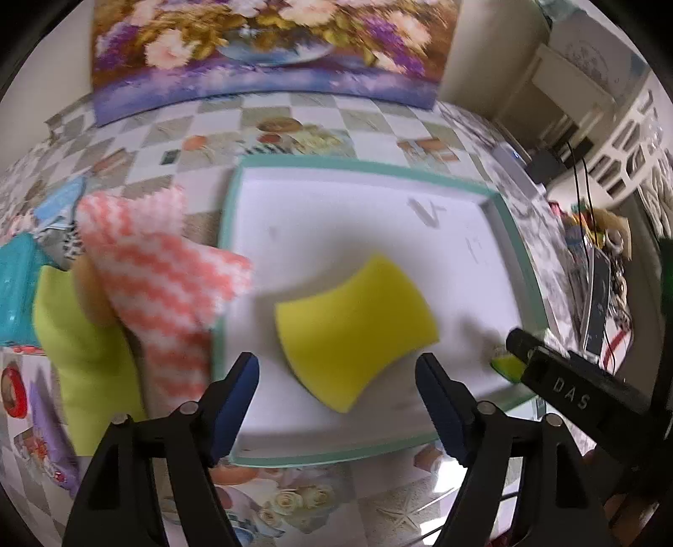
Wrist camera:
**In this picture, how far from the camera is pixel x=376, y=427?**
Approx. 16.3 cm.

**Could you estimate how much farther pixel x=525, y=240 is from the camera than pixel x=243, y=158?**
Approx. 9.0 cm.

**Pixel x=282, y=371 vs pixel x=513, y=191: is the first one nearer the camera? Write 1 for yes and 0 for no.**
1

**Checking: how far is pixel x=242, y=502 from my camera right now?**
Approx. 12.5 cm.

